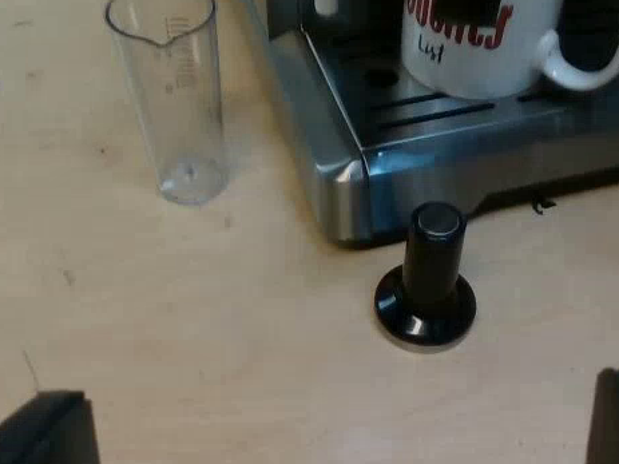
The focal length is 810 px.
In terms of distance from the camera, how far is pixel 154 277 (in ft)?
1.380

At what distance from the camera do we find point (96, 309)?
40.7cm

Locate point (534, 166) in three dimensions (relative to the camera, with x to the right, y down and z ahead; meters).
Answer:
(0.117, -0.034, 0.422)

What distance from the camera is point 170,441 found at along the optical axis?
1.169ft

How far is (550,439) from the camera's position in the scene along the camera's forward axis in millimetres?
355

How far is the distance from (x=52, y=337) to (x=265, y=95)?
21.1 cm

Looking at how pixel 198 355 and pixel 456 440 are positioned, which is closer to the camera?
pixel 456 440

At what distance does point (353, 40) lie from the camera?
0.464m

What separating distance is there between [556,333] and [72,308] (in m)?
0.240

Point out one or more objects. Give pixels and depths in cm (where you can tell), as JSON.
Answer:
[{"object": "tamper", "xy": [428, 281], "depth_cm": 36.6}, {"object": "espresso machine", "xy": [321, 118], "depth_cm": 42.4}, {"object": "clear measuring glass", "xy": [177, 90]}, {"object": "white mug", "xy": [488, 67], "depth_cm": 41.2}]

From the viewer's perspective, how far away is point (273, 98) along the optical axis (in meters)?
0.485

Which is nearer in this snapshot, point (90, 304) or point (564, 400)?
point (564, 400)

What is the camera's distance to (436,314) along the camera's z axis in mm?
385

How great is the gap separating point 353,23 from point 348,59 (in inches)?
1.03

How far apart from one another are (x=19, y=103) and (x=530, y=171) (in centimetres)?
31.6

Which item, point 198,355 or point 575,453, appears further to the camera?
point 198,355

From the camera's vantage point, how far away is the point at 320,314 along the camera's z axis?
40.3 centimetres

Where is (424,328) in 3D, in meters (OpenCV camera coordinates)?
(0.055, 0.046, 0.386)
